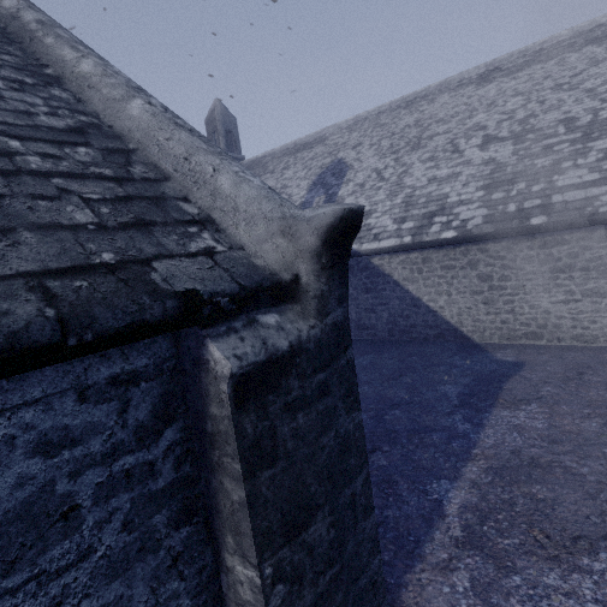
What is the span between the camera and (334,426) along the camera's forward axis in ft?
8.65

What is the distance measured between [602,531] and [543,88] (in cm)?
1317

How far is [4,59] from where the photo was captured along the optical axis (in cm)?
330

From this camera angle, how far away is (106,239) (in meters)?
2.07

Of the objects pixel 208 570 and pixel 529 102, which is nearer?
pixel 208 570

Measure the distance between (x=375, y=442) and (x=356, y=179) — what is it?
11179 mm

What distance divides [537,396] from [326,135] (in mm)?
15975

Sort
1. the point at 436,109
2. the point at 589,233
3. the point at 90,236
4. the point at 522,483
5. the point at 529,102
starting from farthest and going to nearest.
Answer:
the point at 436,109 > the point at 529,102 > the point at 589,233 > the point at 522,483 > the point at 90,236

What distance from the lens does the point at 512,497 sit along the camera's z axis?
4.43 metres

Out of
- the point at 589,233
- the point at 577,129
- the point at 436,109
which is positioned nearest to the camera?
the point at 589,233

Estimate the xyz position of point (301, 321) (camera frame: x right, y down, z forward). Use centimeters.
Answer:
(-2, 12, 249)

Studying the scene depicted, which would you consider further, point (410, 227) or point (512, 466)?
point (410, 227)

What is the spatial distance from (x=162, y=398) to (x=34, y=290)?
82 cm

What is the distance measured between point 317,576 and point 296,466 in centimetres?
76

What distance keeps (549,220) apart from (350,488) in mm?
8814

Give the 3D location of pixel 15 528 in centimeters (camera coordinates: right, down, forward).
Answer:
(-117, 91, 149)

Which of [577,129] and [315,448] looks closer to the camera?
[315,448]

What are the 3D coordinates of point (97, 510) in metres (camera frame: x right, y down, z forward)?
(-0.97, 0.97, 1.75)

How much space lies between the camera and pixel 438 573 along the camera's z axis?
3.53 m

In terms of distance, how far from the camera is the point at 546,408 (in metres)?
6.43

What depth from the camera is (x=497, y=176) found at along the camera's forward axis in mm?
10897

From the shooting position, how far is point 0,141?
232 centimetres

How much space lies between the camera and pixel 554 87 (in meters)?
12.2
